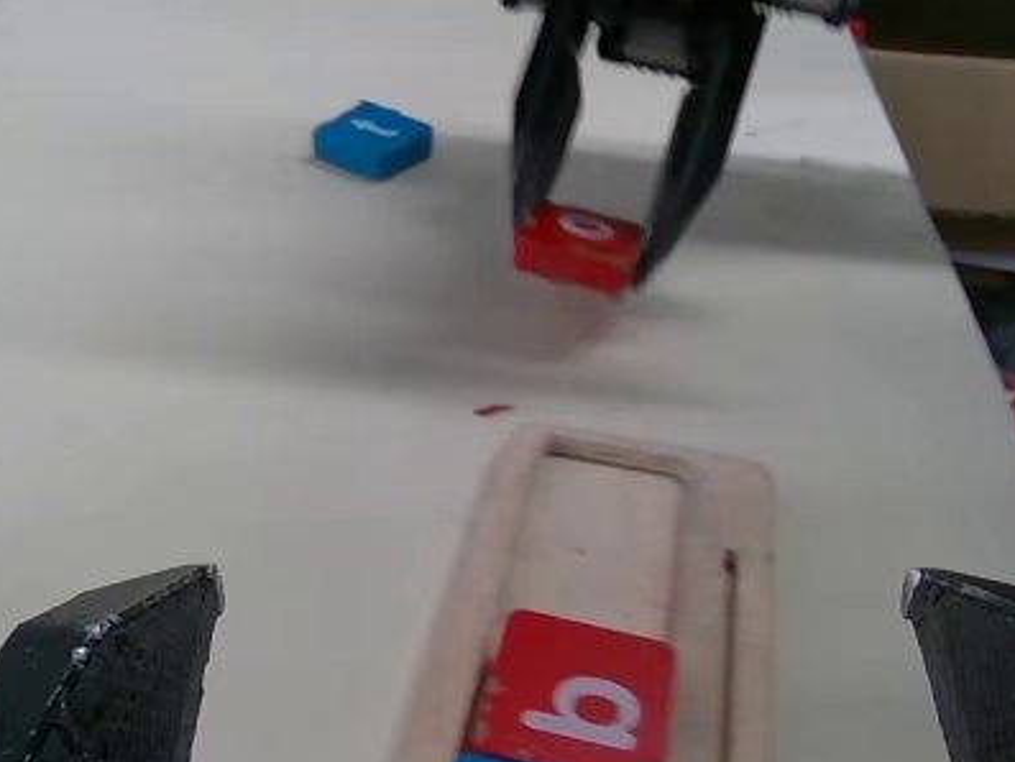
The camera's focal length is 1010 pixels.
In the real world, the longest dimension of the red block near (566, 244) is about 3.4 cm.
